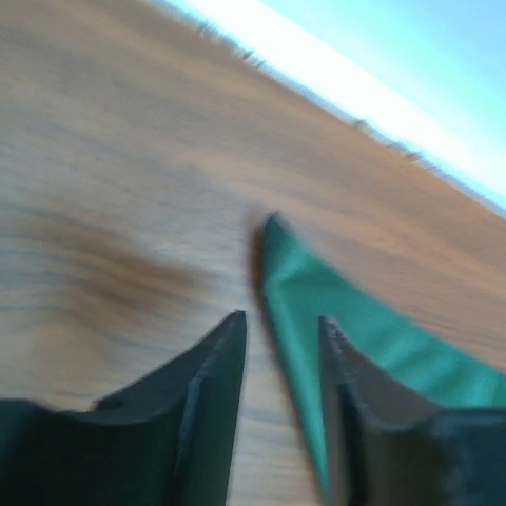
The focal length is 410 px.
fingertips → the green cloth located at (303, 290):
0.08 m
